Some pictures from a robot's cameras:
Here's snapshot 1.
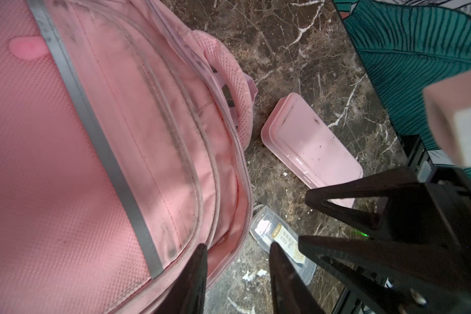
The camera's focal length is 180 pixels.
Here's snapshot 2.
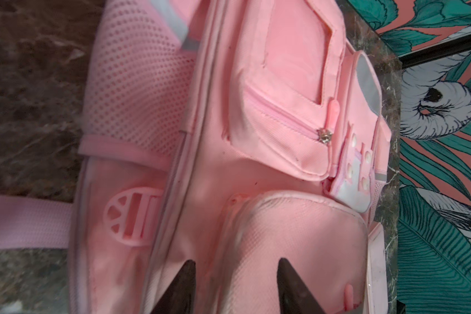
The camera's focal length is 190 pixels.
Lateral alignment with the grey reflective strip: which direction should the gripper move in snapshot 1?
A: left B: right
A: left
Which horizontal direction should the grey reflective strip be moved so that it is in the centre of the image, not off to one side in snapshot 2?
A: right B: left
B: left
